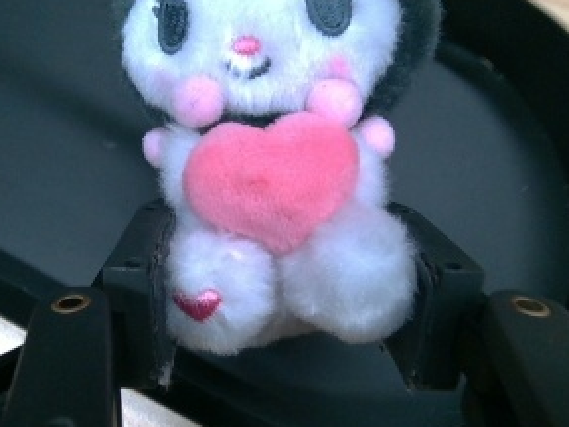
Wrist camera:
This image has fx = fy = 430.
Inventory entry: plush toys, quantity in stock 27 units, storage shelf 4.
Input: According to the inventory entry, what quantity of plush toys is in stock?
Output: 27 units
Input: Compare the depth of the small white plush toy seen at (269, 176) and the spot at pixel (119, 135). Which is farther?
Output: the spot at pixel (119, 135)
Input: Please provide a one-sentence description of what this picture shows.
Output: A white plush toy with a dark hood and a pink heart on its front is positioned between the black jaws of a gripper, above a dark surface with a raised rim.
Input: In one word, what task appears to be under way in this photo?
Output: Grasping
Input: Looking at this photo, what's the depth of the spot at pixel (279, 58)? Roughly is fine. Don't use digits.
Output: three inches
